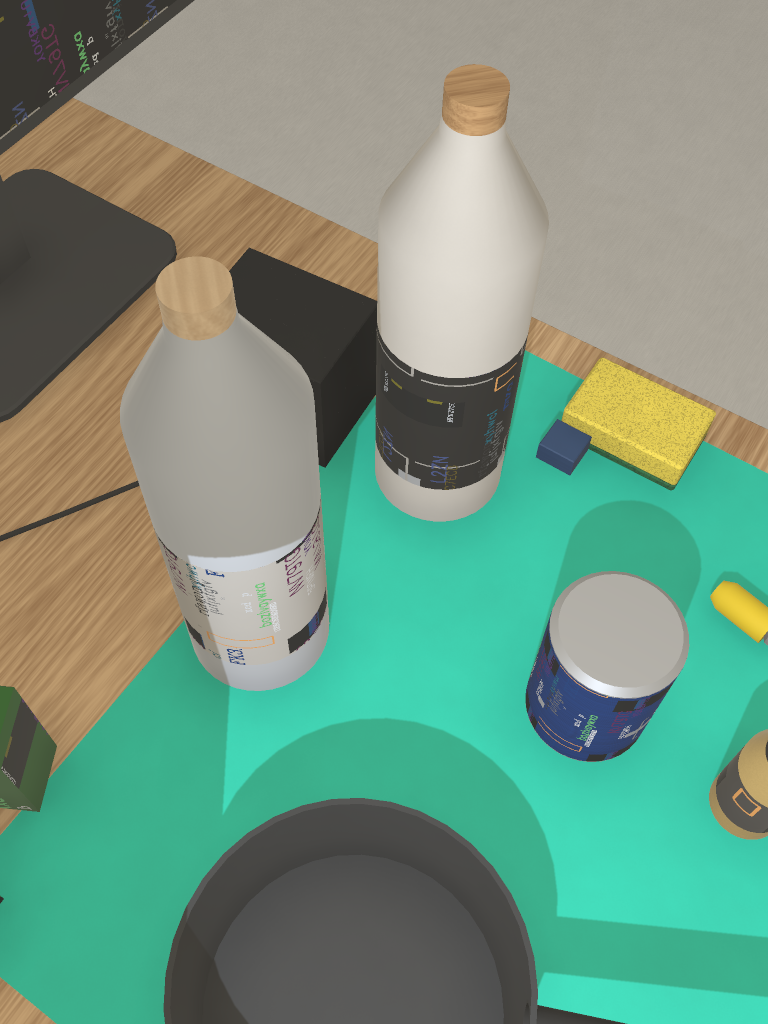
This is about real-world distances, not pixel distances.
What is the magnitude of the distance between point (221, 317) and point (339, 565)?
311mm

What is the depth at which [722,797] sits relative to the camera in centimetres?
60.8

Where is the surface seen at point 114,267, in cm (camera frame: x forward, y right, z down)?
(83.2, -20.9, -19.0)

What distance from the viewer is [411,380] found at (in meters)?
0.609

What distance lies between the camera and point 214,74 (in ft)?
7.844

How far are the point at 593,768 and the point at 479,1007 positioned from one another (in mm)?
151

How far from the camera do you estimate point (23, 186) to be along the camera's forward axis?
0.877m

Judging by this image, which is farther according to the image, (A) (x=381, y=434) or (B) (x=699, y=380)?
(B) (x=699, y=380)

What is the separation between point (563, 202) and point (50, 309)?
1.592 metres

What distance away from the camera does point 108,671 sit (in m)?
0.668

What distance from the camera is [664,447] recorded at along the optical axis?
72.7 cm

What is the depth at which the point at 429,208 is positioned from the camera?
1.699 feet

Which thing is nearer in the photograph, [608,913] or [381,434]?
[608,913]

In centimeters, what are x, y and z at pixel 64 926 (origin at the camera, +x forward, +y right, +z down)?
(58.9, -17.5, 22.8)

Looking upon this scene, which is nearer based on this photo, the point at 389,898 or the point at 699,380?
the point at 389,898

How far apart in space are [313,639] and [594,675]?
17.6cm

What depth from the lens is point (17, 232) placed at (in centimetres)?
81.0
